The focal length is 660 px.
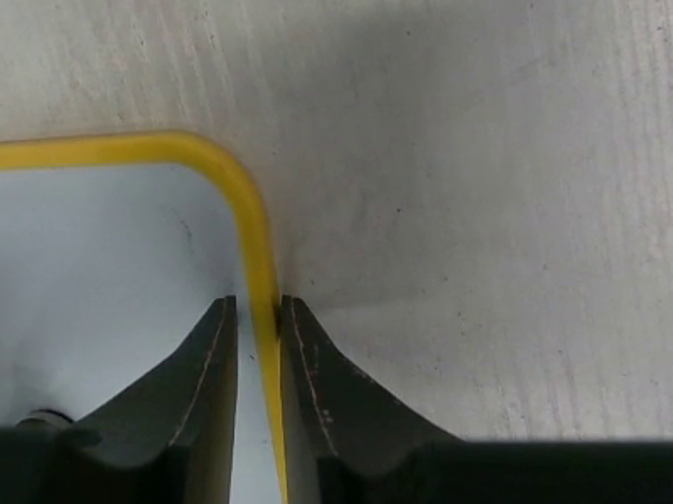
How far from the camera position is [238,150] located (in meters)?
0.14

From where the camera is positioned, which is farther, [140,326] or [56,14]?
[140,326]

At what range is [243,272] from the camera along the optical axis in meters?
0.15

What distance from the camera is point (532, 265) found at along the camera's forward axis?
0.447ft

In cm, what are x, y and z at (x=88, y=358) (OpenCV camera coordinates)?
(-6.7, 2.9, 17.5)

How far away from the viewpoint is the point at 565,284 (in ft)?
0.45

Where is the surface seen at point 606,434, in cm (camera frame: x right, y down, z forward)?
(5.6, 3.8, 14.8)

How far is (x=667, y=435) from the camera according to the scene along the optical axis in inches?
5.69

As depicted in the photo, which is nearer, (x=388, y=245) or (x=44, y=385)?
(x=388, y=245)

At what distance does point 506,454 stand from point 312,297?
11.5 cm

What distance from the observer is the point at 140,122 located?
14.4 centimetres

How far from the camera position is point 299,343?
0.12m

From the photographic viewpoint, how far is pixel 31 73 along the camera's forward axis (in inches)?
5.71

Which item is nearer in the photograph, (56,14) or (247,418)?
(56,14)

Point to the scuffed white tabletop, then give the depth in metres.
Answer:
(532, 80), 0.122 metres

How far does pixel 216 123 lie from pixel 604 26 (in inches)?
2.96

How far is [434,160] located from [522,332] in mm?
41

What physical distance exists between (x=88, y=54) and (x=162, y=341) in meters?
0.07
